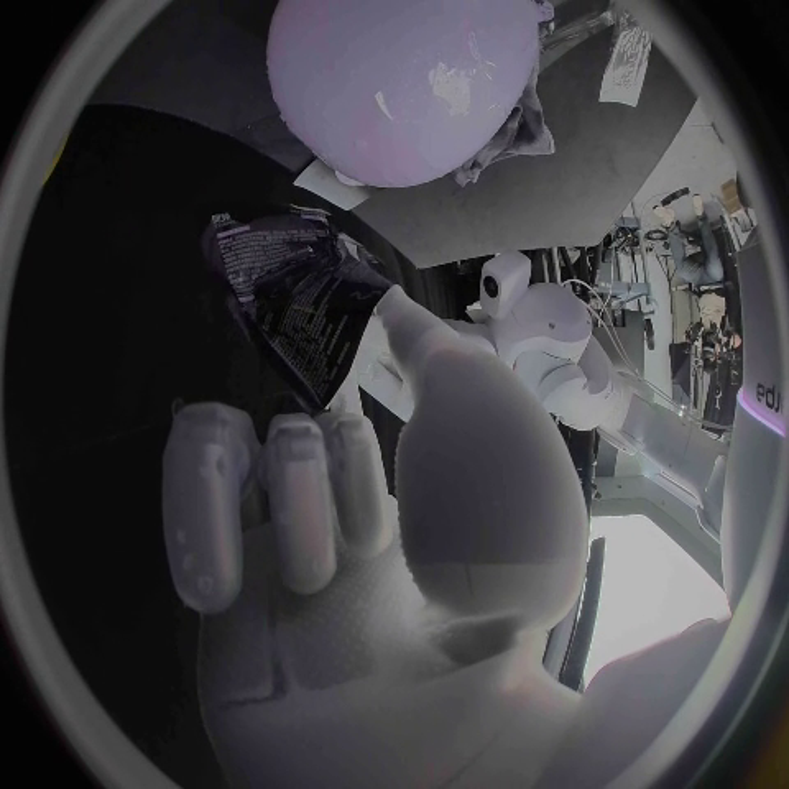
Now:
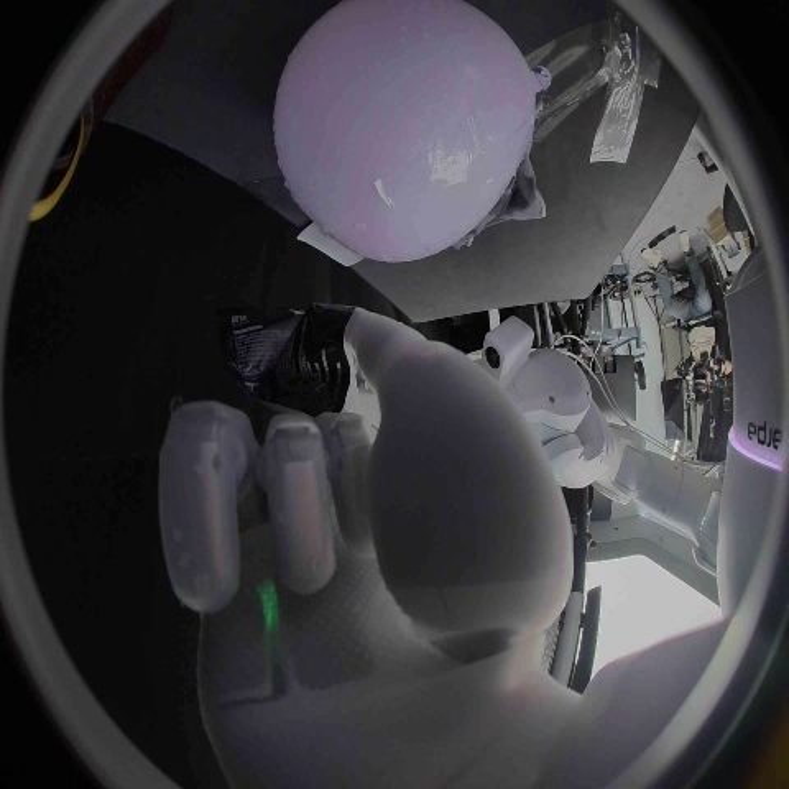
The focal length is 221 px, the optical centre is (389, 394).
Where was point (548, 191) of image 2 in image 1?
[556, 127]
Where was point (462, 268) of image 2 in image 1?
[468, 208]
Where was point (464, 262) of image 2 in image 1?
[469, 201]
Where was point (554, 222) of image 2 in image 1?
[563, 161]
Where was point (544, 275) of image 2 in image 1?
[553, 217]
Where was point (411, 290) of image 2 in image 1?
[415, 232]
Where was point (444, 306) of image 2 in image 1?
[449, 249]
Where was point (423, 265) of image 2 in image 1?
[426, 205]
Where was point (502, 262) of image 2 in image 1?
[509, 201]
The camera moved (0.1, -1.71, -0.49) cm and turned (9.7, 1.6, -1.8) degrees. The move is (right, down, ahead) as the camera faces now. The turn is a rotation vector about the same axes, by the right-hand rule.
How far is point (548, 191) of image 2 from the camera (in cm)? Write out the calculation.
In image 1: (556, 127)
Lens distortion: too large to triangulate
Estimated depth ~ 22.4 cm
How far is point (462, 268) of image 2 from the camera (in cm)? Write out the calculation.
In image 1: (468, 208)
Lens distortion: too large to triangulate
Estimated depth ~ 44.3 cm
